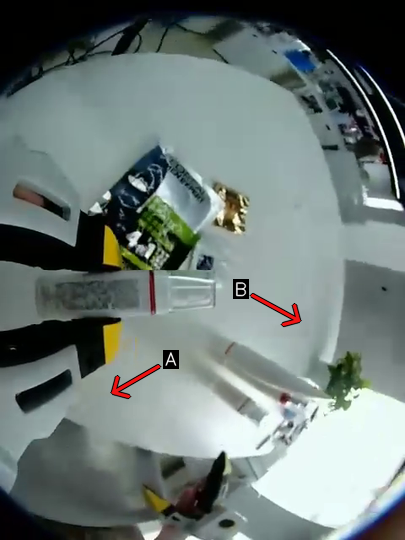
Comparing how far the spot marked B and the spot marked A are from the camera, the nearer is the spot marked A.
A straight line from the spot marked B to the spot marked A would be 0.468 metres long.
